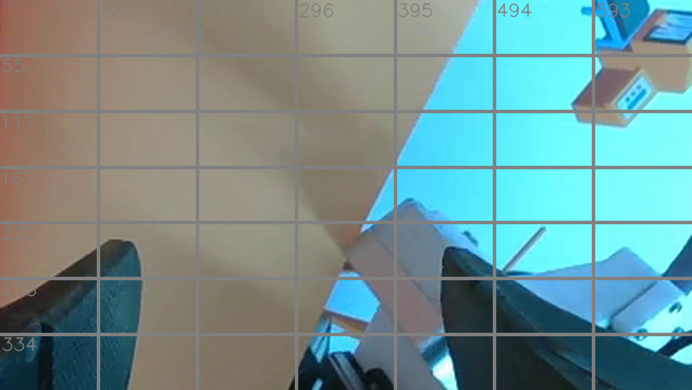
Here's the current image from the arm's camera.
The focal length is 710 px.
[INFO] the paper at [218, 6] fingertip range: 64 mm
